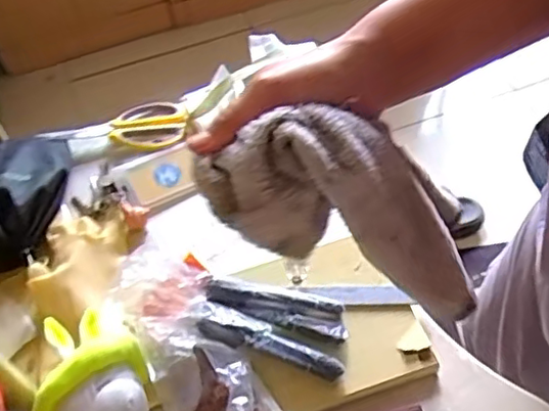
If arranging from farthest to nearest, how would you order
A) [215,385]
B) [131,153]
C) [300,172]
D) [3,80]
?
[3,80] > [131,153] > [215,385] > [300,172]

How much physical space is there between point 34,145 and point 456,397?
0.58m

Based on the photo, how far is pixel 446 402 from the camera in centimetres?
60.9

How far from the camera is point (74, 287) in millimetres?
688

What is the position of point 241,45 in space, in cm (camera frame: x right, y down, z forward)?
(-11.7, -57.2, 226.4)

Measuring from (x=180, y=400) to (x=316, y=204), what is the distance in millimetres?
297

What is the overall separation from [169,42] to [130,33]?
136mm

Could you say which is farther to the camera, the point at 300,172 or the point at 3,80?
the point at 3,80

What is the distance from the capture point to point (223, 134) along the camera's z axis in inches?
14.71

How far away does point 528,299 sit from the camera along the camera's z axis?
2.218 ft

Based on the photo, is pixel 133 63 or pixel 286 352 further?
pixel 133 63

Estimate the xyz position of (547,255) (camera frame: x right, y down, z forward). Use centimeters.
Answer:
(16.8, 3.1, 38.6)

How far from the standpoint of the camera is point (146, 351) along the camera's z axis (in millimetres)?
573

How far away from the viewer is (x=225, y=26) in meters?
2.23

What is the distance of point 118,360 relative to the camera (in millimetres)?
561

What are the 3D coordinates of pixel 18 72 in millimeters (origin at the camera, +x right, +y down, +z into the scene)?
(-885, -462, 2205)

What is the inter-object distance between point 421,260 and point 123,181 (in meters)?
0.47

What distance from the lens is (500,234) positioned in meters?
1.55

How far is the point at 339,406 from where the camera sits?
0.60 metres

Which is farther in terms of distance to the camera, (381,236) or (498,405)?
(498,405)

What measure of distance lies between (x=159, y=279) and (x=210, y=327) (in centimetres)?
6.8

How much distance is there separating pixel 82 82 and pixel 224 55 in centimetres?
51.8

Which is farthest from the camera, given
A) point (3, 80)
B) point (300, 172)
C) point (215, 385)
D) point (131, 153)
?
point (3, 80)
